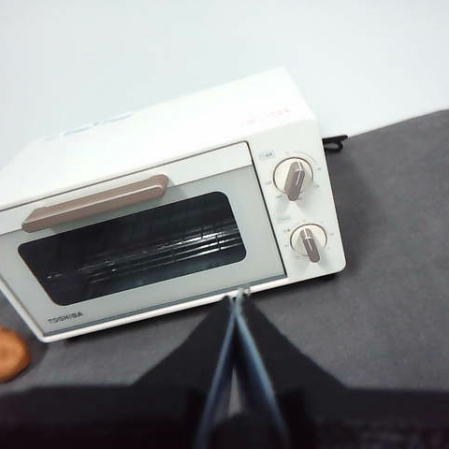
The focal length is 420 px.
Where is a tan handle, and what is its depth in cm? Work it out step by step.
Pixel: (152, 187)
Edges: (22, 224), (167, 183)
Apparent size = sqrt((167 - 22)^2 + (224 - 183)^2) = 151 px
True size: about 13.4 cm
Depth = focal length * true size / apparent size = 420 * 13.4 / 151 = 37.3 cm
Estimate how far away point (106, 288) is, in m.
0.461
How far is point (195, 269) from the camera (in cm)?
45.3
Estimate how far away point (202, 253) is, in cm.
44.3
